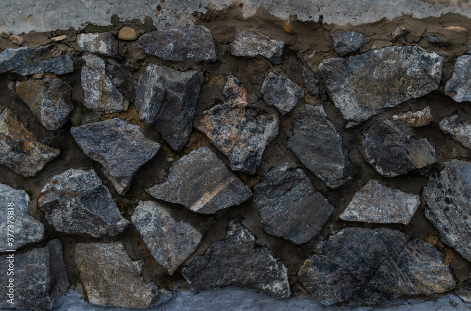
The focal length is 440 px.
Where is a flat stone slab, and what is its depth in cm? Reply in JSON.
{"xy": [202, 184], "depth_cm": 103.9}
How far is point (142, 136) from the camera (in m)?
1.036
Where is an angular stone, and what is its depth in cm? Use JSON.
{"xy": [374, 267], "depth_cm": 104.0}
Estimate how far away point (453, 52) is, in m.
0.978
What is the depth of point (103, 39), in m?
1.030
